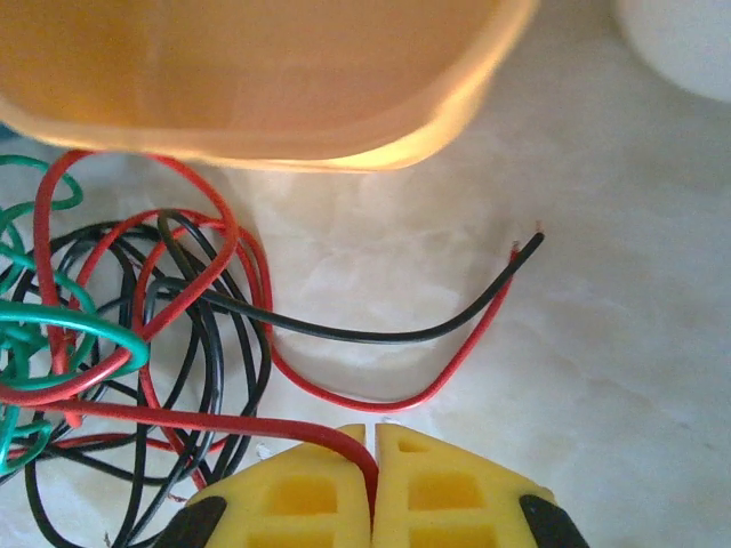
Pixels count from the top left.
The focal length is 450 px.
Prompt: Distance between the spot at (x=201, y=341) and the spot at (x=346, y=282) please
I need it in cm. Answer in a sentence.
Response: Measured in 3D, the distance from the spot at (x=201, y=341) to the spot at (x=346, y=282) is 6cm.

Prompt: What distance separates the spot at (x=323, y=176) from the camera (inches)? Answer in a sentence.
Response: The distance between the lens and the spot at (x=323, y=176) is 7in.

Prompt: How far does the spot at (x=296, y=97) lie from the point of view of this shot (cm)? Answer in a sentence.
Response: From where the picture was taken, the spot at (x=296, y=97) is about 17cm away.

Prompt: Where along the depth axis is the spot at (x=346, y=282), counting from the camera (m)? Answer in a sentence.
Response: The spot at (x=346, y=282) lies at roughly 0.16m from the camera.

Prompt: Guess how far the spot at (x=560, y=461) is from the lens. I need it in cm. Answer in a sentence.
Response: Measured from the camera, the spot at (x=560, y=461) is 14cm away.

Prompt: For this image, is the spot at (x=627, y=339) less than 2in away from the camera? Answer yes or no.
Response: no

